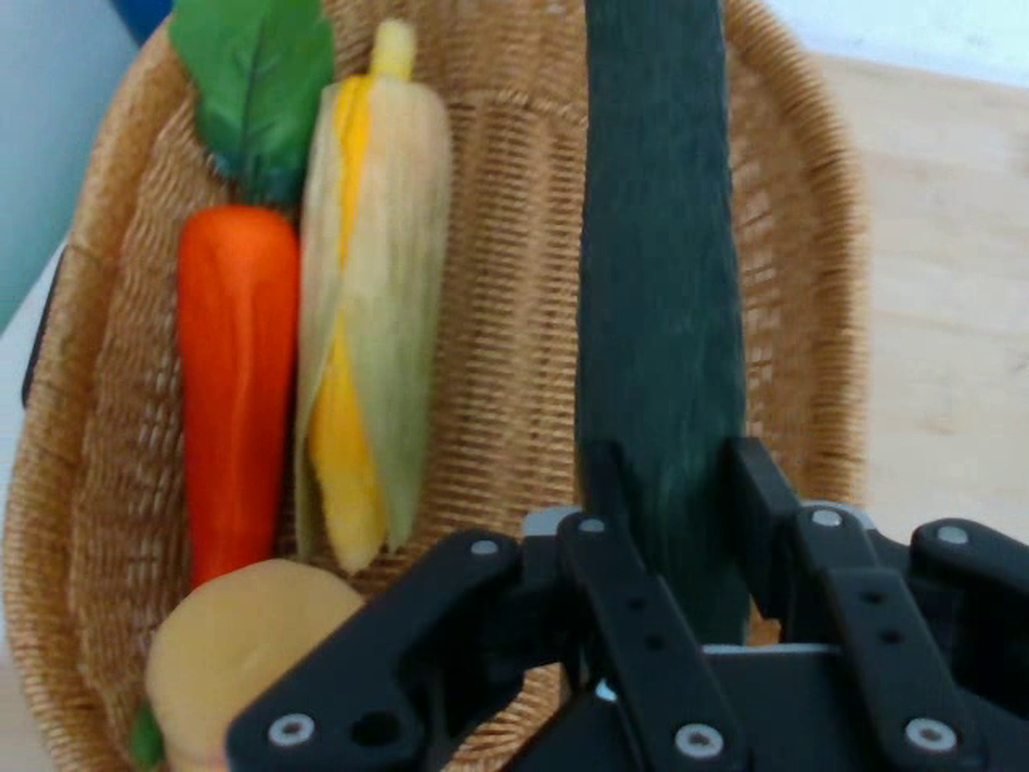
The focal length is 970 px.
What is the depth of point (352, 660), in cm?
11.6
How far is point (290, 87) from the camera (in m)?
0.380
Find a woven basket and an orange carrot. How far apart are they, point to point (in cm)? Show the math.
Woven basket: at (94, 546), depth ≈ 33.6 cm
Orange carrot: at (237, 250), depth ≈ 35.5 cm
Difference across the image ≈ 11.3 cm
Depth difference = 35.5 - 33.6 = 1.9 cm
Straight-line distance = √(difference across the image² + depth difference²) = √(11.3² + 1.9²) = 11.5 cm
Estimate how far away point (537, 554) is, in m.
0.154
